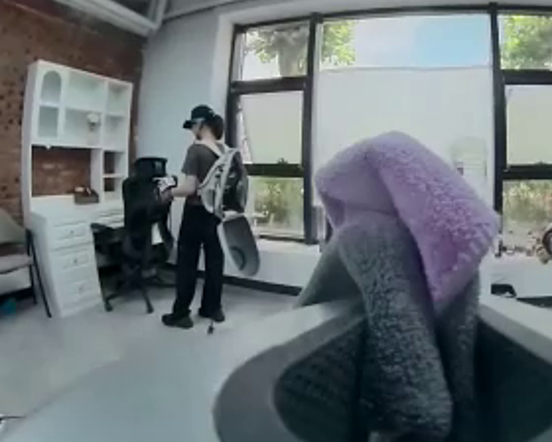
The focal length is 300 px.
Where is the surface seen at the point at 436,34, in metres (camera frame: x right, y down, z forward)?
(1.314, -1.666, 2.028)

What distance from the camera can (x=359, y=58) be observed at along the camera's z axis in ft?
8.05

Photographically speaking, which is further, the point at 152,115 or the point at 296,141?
the point at 152,115

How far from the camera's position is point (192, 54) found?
10.079ft

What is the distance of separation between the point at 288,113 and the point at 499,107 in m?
2.04

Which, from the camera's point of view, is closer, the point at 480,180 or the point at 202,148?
the point at 480,180

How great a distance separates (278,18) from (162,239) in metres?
2.38

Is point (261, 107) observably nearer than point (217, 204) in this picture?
No

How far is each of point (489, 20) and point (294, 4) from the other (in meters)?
1.87

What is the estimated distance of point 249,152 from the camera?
3259 millimetres

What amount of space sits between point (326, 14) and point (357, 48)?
1.665ft

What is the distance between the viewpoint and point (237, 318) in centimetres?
253.3

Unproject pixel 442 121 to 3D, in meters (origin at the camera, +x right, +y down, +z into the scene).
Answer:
(1.376, -0.834, 2.157)

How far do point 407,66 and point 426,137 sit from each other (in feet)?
2.29

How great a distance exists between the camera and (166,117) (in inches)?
131.76

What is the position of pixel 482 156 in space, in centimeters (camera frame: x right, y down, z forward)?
(133.1, -38.9, 160.6)

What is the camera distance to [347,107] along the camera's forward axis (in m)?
2.59

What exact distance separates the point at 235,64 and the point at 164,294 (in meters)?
2.38

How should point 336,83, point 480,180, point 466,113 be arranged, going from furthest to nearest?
point 336,83
point 466,113
point 480,180

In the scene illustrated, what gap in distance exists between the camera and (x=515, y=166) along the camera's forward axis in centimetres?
190.0

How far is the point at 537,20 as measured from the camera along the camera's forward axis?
4.863 feet

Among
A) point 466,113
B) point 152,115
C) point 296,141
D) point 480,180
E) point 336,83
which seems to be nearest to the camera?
point 480,180

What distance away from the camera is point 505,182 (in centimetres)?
197.9
